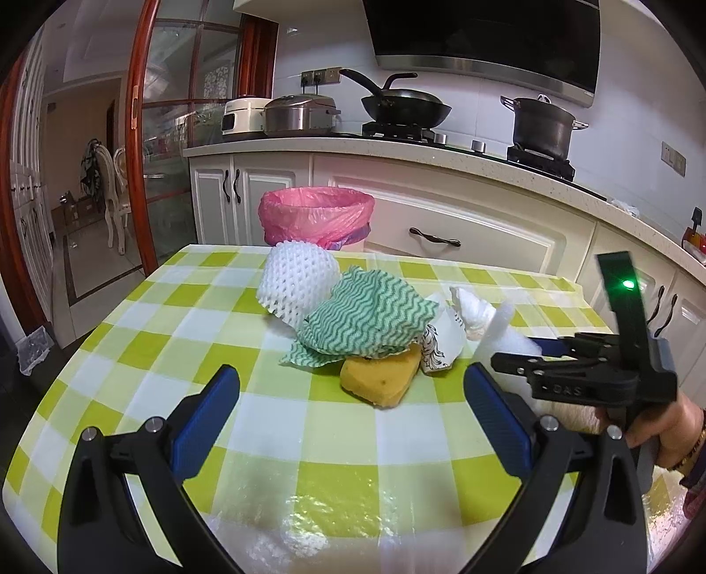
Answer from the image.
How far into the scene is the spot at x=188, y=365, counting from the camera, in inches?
9.1 in
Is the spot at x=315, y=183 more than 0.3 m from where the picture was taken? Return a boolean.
true
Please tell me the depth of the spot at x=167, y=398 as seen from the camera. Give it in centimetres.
19.2 cm
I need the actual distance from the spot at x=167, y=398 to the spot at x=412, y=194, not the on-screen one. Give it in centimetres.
61.6 cm
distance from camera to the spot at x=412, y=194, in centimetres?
61.0 cm
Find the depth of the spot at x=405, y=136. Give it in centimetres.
73.3 cm
